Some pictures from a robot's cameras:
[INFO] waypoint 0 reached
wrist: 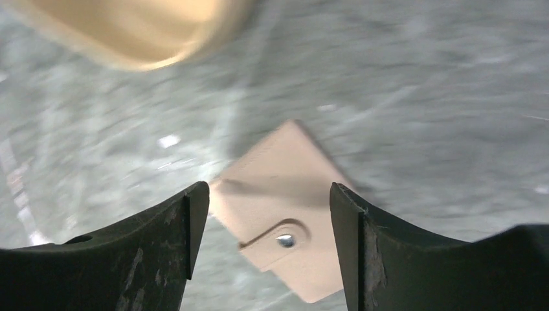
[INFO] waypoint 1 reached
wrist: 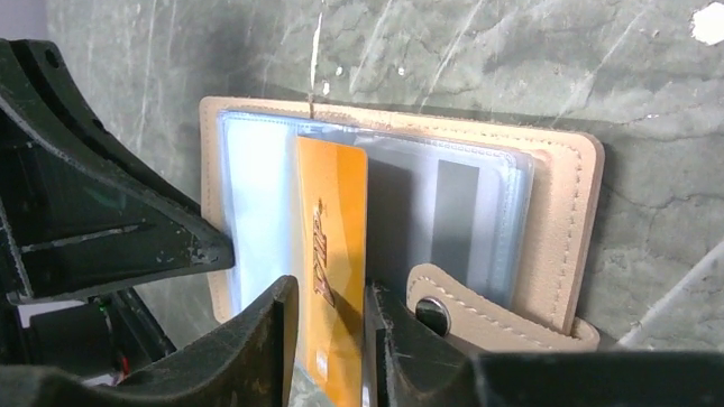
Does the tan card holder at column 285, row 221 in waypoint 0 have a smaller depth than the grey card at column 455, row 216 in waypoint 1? No.
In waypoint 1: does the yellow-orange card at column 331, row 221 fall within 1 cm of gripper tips No.
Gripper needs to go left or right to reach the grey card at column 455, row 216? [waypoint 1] Right.
